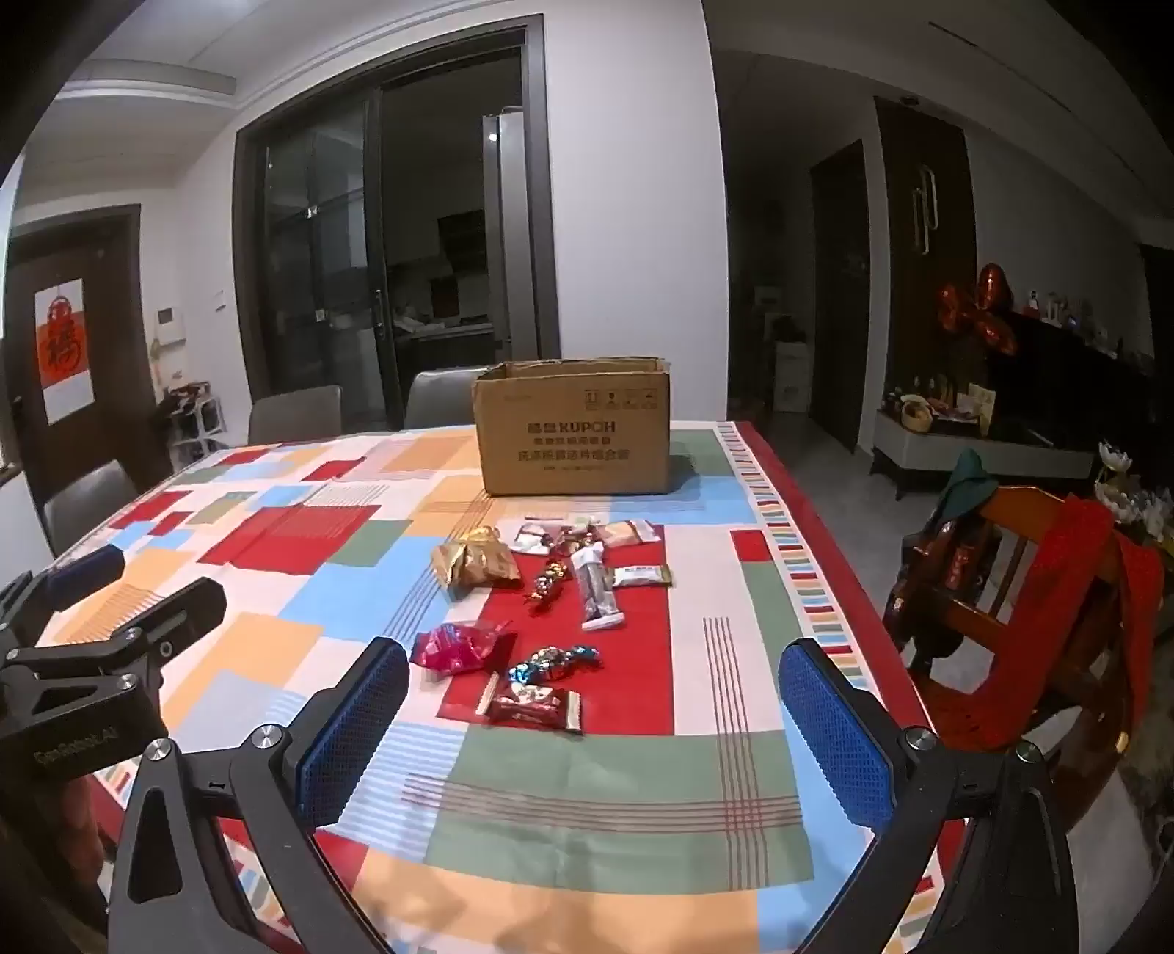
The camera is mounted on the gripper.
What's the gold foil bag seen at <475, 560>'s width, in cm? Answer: 5.0 cm
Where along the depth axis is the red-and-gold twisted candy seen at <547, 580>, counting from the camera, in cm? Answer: 38.6 cm
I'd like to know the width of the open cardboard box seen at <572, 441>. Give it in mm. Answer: 231 mm
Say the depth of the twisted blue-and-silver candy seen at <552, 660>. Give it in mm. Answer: 298 mm
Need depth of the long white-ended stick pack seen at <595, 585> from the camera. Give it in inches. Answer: 14.6 in
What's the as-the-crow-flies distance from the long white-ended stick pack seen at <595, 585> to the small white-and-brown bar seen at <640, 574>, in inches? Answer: 1.9 in
